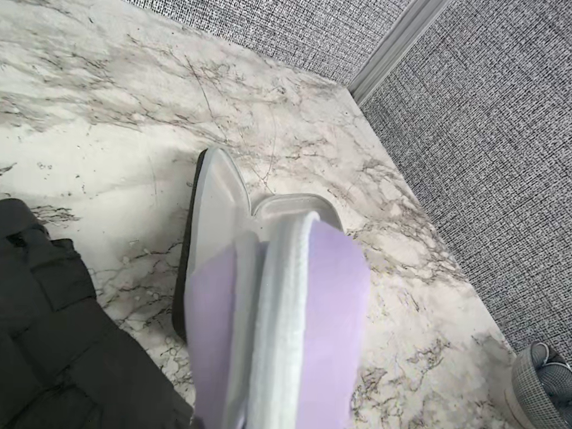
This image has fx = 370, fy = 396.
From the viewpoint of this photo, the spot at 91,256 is 25.2cm away.
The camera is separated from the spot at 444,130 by 72.6cm.
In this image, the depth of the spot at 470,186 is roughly 69.2cm.
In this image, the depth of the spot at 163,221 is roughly 30.8cm.
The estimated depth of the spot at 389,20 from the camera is 74.9cm.
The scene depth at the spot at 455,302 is 54.1cm.
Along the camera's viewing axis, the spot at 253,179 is 41.9cm out.
